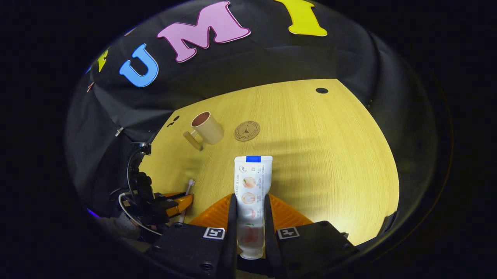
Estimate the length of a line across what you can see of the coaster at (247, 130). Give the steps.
Actual size ≈ 8.9 cm
Opposite edges: (234, 135), (259, 126)
Size in the image = √((259 - 234)² + (135 - 126)²) = 27 px
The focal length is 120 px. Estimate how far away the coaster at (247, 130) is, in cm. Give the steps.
Distance = focal length × actual size / size in the image = 120 × 8.9 / 27 = 39.6 cm
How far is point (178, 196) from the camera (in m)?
0.286
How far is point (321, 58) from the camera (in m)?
0.354
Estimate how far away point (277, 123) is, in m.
0.384
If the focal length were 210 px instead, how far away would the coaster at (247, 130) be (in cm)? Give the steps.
Distance = focal length × actual size / size in the image = 210 × 8.9 / 27 = 69.2 cm
